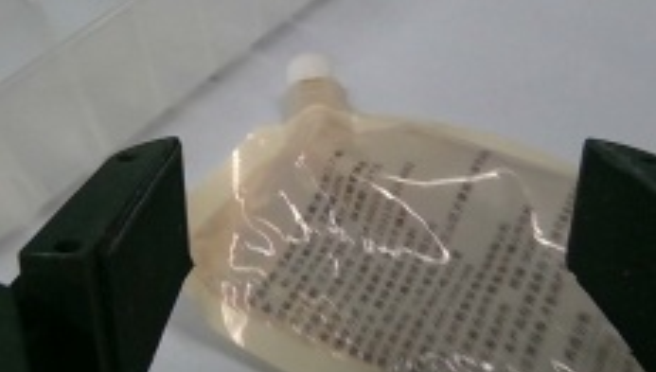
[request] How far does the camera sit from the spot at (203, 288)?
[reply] 0.168 metres
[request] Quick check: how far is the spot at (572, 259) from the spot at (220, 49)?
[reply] 0.152 metres
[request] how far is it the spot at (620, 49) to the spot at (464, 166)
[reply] 0.104 metres
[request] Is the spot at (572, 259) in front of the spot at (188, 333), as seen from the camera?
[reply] yep
